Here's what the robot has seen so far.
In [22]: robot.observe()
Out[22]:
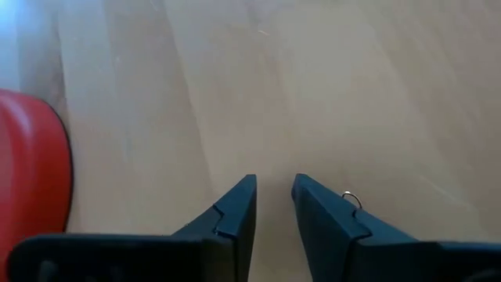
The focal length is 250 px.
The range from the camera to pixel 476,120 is 8.4 cm.
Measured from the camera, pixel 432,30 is 9.1 cm away.
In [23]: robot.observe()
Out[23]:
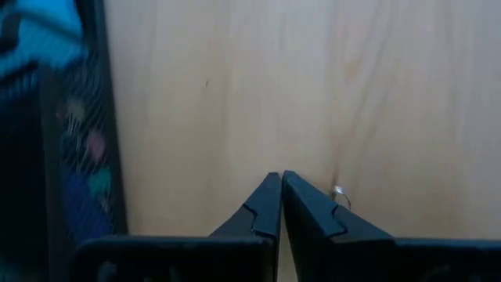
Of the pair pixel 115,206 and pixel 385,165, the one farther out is pixel 115,206.
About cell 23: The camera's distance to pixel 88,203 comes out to 11.5 cm.
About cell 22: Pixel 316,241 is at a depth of 8.0 cm.
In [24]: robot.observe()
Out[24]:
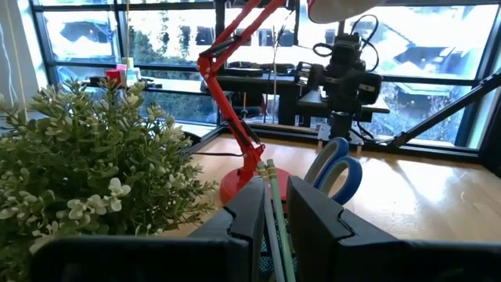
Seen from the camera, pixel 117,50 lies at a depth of 358.6 cm.
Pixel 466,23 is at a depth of 257.7 cm.
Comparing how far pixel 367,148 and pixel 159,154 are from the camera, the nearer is pixel 159,154.
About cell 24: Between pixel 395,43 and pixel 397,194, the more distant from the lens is pixel 395,43.
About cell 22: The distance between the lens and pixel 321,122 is 10.1 cm.
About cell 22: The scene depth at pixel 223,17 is 12.3 cm.
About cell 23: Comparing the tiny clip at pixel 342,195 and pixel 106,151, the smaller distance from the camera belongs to the tiny clip at pixel 342,195.
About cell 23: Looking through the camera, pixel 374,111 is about 8.8 cm away.
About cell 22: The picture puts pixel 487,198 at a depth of 8.1 cm.
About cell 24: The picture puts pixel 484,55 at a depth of 257.6 cm.
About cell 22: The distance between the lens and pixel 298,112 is 10.5 cm.
